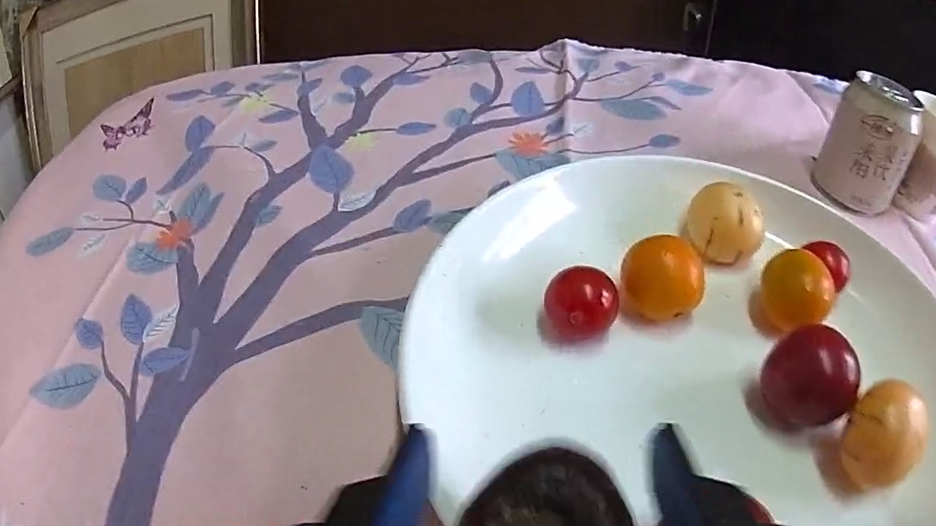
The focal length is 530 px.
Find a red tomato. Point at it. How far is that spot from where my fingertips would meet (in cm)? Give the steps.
Where the fingertips would meet: at (537, 445), depth ~ 13.1 cm
Red tomato: at (582, 296), depth ~ 20.5 cm
Forward = object depth - fingertip depth = 20.5 - 13.1 = 7.4 cm
Right of the fingertips ~ 1.7 cm
Down from the fingertips ~ -3.9 cm
Total distance = sqrt(forward**2 + right**2 + down**2) = sqrt(7.4**2 + 1.7**2 + (-3.9)**2) = 8.5 cm
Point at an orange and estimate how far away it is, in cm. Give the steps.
Location: (659, 277)
Edges: (662, 234), (662, 321)
Apparent size = 321 - 234 = 87 px
True size ~ 3.6 cm
Distance from the camera = focal length * true size / apparent size = 530 * 3.6 / 87 = 21.9 cm
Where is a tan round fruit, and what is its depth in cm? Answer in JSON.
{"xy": [722, 214], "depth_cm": 24.5}
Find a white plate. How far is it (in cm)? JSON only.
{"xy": [482, 379], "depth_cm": 19.7}
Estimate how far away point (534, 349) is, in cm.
21.5
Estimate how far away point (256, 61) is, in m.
0.828
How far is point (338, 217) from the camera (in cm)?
26.8
